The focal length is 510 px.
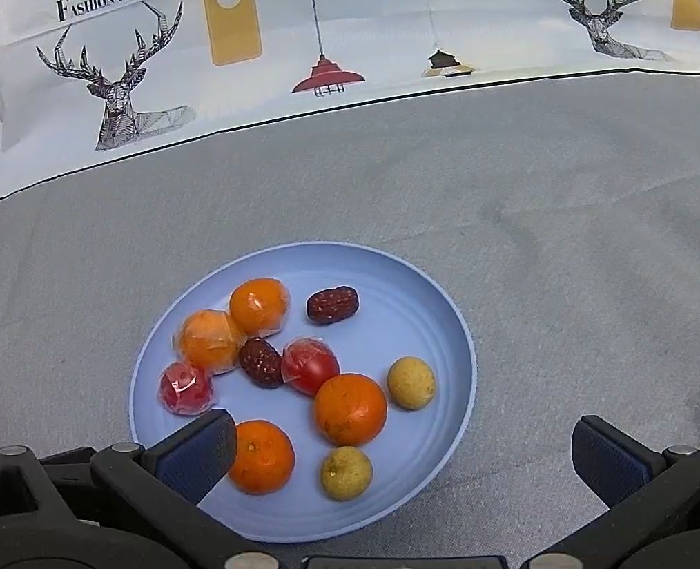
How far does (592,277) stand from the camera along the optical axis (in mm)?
329

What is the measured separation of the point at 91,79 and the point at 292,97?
0.269m

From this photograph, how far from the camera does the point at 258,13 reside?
0.554 meters

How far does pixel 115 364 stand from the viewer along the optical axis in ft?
1.093

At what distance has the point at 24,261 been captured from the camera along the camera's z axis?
1.381 feet

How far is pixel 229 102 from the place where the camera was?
1.828 ft

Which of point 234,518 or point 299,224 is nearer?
point 234,518

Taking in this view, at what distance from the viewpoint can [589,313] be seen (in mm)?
310

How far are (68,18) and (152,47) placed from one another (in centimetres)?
12.6

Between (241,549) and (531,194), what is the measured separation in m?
0.386

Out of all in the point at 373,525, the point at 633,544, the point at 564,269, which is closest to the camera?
the point at 633,544

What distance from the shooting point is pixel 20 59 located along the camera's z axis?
510 millimetres

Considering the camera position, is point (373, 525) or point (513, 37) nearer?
point (373, 525)

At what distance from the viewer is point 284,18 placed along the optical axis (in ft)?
1.835

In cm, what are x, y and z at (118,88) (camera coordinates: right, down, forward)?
(-29.3, -24.1, 56.6)

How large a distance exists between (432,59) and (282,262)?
35.9 cm

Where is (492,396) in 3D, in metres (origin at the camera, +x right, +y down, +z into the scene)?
(0.081, 0.064, 0.282)

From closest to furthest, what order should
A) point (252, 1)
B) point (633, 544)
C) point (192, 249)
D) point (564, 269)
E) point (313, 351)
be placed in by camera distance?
point (633, 544)
point (313, 351)
point (564, 269)
point (192, 249)
point (252, 1)

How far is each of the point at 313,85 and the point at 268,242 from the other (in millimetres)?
251

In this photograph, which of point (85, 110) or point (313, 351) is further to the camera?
point (85, 110)

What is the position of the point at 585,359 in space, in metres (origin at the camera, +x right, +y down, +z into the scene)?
(0.142, 0.045, 0.288)

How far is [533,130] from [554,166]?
0.061m

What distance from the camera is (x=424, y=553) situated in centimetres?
22.8
